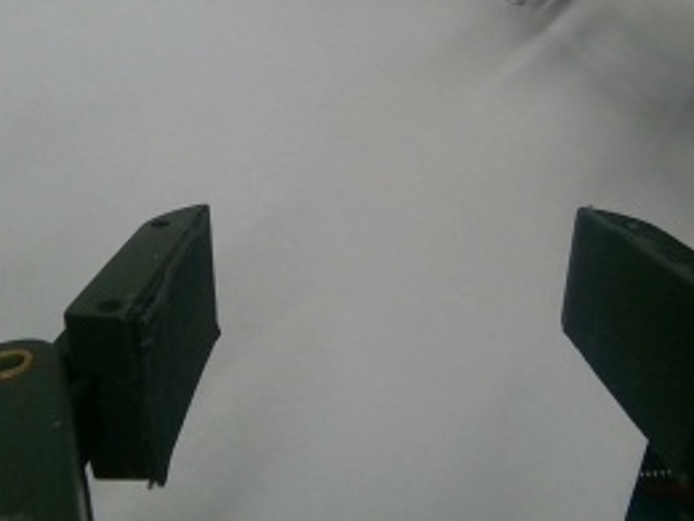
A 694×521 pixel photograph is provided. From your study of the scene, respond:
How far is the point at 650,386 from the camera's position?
0.285 ft

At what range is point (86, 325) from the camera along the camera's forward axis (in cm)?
7.0

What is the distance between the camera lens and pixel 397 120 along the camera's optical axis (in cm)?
25.5

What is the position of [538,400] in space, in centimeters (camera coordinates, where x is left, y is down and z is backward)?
(-6.8, 4.9, -20.7)

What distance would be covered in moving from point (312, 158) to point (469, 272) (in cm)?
7.6

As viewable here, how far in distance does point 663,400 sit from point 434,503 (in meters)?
0.106

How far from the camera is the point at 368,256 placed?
0.212 m

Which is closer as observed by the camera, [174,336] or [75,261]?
[174,336]

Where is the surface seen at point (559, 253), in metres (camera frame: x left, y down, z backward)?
(-0.091, -0.003, -0.251)

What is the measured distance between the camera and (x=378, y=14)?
291 mm

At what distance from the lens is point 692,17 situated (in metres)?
0.433

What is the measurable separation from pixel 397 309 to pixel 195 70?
0.407 feet

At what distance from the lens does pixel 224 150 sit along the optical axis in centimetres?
21.3

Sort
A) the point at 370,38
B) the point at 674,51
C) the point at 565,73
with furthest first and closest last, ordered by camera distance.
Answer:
1. the point at 674,51
2. the point at 565,73
3. the point at 370,38

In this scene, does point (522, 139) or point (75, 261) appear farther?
point (522, 139)

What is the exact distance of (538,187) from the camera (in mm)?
267

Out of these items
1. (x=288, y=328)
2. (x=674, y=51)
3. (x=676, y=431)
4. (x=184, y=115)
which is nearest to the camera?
(x=676, y=431)

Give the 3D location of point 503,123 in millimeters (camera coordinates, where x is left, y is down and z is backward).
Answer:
(-77, -67, -283)

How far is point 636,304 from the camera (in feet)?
0.294

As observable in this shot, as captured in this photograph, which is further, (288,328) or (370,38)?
(370,38)

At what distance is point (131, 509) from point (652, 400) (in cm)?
12.3

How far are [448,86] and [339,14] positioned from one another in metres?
0.064

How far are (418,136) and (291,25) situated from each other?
0.080 meters
